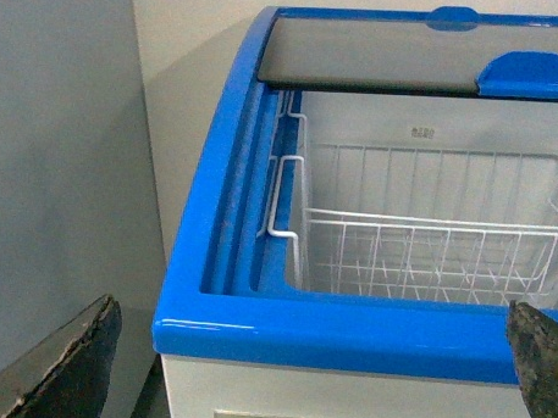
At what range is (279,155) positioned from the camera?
0.473 metres

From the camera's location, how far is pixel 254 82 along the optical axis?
0.453 metres

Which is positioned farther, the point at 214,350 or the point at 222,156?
the point at 222,156

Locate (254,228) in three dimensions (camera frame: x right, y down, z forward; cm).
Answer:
(-1.7, 1.4, 33.8)

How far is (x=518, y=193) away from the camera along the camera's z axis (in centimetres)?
77.9

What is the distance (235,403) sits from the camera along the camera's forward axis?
276mm

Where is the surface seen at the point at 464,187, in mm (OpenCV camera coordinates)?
(296, -35, 783)

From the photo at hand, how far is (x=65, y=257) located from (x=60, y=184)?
9.7 centimetres

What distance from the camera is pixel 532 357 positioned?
0.304 ft

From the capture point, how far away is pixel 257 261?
325mm

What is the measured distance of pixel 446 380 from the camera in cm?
24.9

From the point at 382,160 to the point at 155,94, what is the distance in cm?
40.9

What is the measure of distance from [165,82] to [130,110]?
0.274ft

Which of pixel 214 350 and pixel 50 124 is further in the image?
pixel 50 124

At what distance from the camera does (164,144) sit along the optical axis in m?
0.904

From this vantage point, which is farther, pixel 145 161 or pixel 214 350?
pixel 145 161

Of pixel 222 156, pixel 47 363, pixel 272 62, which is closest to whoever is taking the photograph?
pixel 47 363

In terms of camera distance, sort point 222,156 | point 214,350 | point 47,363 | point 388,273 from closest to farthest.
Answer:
point 47,363 < point 214,350 < point 222,156 < point 388,273

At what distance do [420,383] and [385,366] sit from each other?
25 millimetres

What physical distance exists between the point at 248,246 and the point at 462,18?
53.8 cm

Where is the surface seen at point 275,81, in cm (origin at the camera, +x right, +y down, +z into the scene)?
(-0.4, -12.1, 46.2)

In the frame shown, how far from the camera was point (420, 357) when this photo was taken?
23.8 centimetres

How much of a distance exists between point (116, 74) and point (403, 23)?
0.432 metres
